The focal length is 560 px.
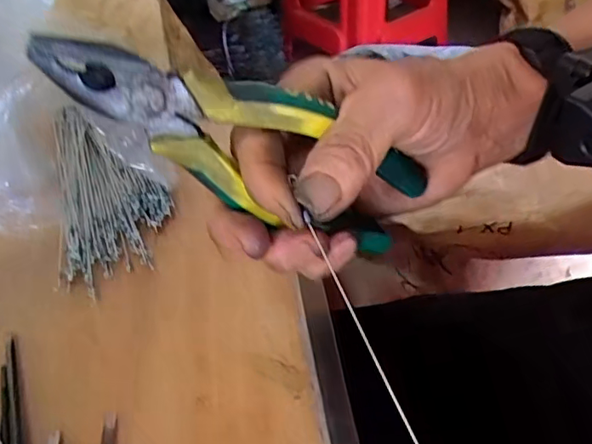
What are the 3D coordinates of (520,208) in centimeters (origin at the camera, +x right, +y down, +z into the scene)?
(17.9, -1.0, 44.2)

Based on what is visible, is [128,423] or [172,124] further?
[128,423]

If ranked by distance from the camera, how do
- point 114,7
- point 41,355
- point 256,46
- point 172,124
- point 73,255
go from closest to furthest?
1. point 172,124
2. point 41,355
3. point 73,255
4. point 114,7
5. point 256,46

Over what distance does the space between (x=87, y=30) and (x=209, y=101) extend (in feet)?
1.043

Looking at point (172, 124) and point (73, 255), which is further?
point (73, 255)

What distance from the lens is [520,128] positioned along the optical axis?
27.0 cm

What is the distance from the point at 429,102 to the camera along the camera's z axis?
209 mm

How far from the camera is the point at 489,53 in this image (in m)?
0.258

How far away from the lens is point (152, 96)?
0.184m

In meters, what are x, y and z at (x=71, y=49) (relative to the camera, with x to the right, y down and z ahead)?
(-0.070, -0.054, 0.173)

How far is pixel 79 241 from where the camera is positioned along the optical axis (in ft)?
1.055

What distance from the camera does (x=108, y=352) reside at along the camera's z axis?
27.4 cm

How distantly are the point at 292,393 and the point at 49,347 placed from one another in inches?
4.93

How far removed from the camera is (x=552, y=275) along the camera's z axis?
0.619 metres

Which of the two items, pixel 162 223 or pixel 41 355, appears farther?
pixel 162 223

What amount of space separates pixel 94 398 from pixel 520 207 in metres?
0.342

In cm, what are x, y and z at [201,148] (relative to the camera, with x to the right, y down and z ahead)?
(-3.3, -2.6, 19.5)

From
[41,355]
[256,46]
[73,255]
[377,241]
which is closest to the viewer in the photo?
[377,241]

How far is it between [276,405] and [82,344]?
0.104 m

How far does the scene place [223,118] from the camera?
193mm

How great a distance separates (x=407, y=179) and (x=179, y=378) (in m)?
0.141

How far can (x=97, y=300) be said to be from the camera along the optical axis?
11.66 inches

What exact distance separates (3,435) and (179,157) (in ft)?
0.502
